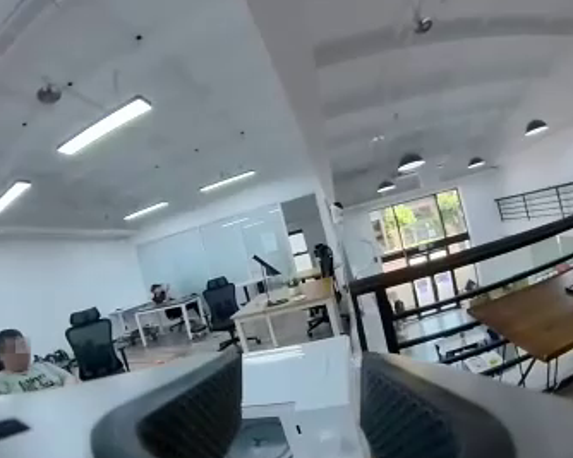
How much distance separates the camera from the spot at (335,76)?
332.6 centimetres
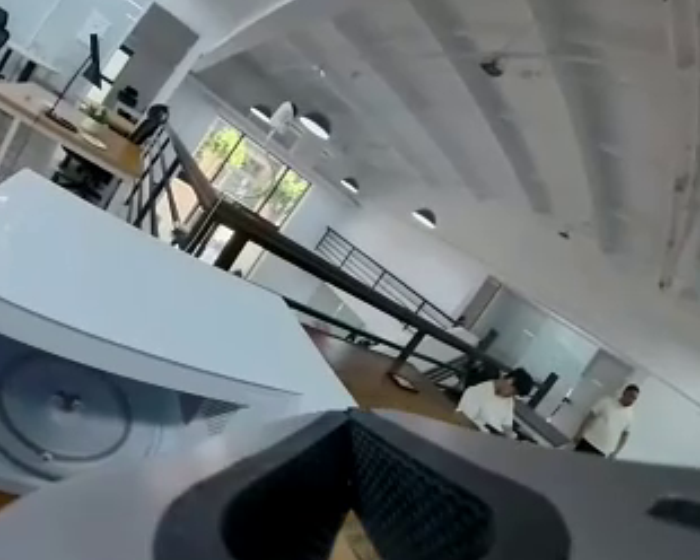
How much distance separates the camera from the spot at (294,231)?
584.7 centimetres
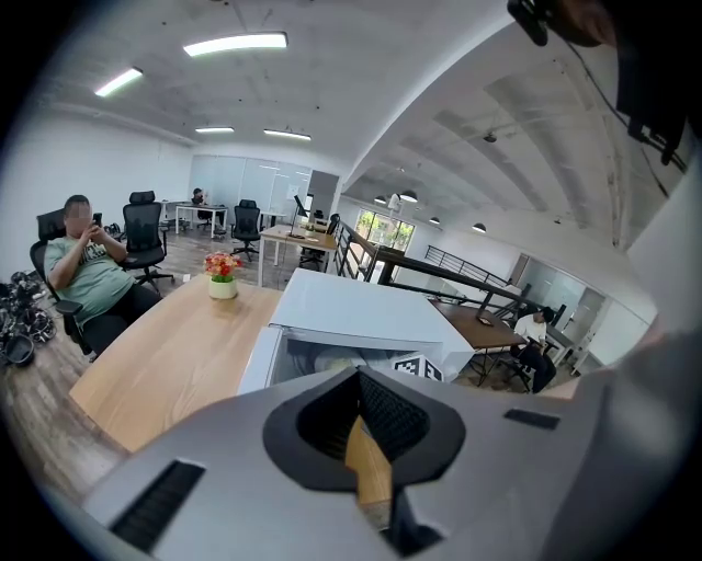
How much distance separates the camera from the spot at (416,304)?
48.0 centimetres
